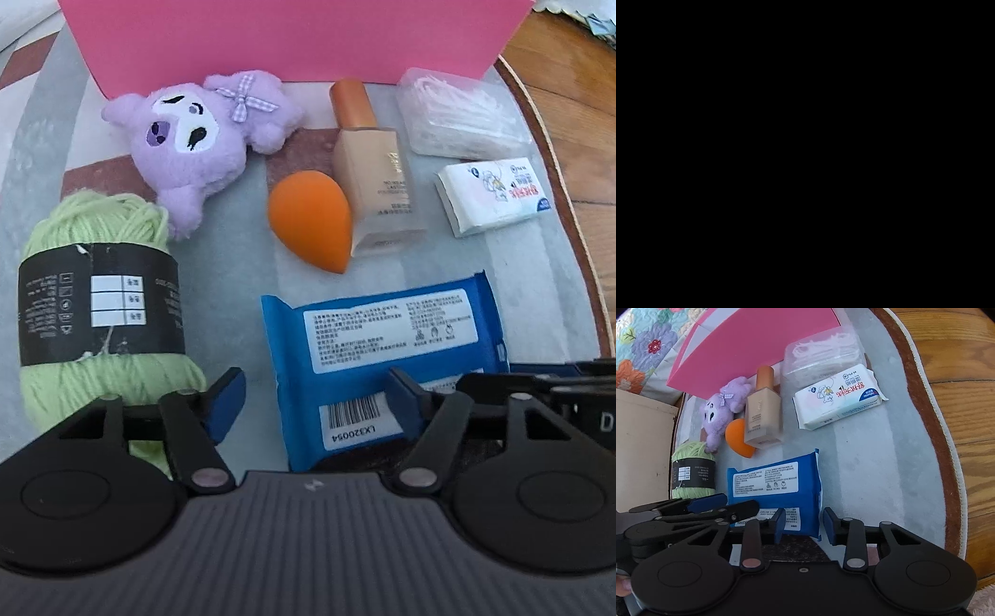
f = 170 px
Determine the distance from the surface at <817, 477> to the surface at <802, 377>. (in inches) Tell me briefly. I'd say 4.4 in.
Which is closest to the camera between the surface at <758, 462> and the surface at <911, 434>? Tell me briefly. Closer: the surface at <911, 434>
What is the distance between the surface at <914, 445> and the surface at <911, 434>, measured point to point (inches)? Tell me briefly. Around 0.4 in, point to point.
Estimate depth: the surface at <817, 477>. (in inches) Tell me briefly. Around 6.4 in.
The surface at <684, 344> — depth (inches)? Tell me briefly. Somewhere near 9.2 in.
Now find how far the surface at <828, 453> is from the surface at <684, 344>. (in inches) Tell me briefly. I'd say 14.9 in.
